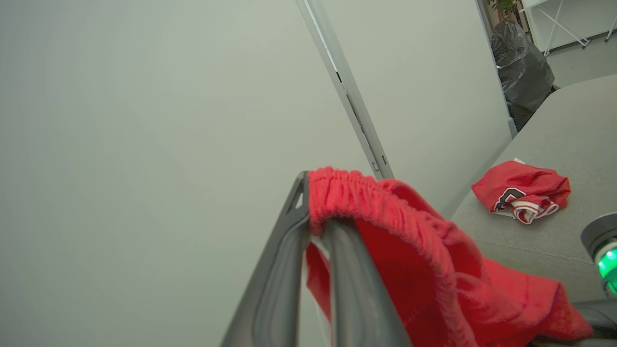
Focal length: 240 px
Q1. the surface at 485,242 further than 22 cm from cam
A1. Yes

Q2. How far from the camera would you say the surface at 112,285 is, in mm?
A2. Its depth is about 446 mm.

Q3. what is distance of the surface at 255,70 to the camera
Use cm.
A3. Somewhere near 60 cm.

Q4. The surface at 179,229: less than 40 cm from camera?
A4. No

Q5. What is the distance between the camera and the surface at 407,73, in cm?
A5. The camera is 87 cm from the surface at 407,73.

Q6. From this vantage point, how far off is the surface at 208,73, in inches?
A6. 21 in from the camera.

